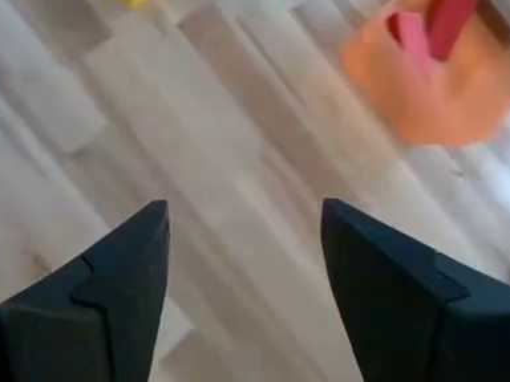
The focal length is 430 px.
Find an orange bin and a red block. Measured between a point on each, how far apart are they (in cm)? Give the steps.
Orange bin: pixel (509, 29), depth ≈ 42.1 cm
Red block: pixel (453, 4), depth ≈ 40.1 cm
Offset in the image plane ≈ 6.9 cm
Depth offset = 42.1 - 40.1 = 2.0 cm
Distance = sqrt(offset in the image plane^2 + depth offset^2) = sqrt(6.9^2 + 2.0^2) = 7.2 cm
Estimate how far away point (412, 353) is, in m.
0.067
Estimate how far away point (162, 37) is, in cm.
32.6
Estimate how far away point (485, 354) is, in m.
0.052
